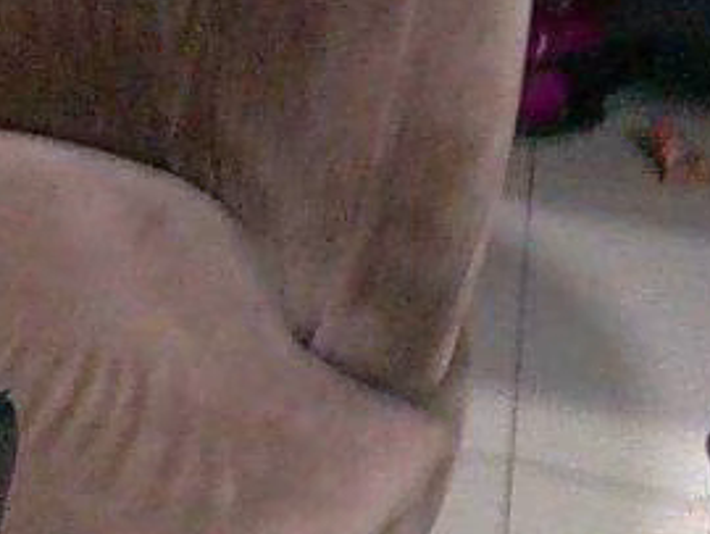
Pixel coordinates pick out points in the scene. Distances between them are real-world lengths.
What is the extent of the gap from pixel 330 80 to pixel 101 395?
24.4 cm

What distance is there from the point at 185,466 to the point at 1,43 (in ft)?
1.440

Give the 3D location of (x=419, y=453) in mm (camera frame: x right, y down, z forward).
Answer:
(42, 126, 718)

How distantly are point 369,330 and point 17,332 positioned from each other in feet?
0.750

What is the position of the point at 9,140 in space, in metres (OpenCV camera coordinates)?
(-0.299, -0.108, 0.910)

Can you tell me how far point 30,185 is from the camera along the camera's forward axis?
2.773 feet

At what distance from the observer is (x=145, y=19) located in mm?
844

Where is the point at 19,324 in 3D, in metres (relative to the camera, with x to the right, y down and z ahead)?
(-0.221, 0.038, 0.689)

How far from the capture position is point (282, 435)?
0.675m

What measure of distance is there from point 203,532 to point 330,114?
26.8 cm

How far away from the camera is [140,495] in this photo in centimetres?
61.0

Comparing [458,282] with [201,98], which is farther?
[201,98]

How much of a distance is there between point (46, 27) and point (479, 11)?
0.400 meters

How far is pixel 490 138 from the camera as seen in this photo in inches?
24.72

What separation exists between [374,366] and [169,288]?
165 millimetres

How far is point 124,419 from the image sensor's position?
25.36 inches

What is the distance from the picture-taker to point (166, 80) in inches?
33.74

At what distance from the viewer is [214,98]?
0.829 metres

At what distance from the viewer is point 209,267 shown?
802 mm
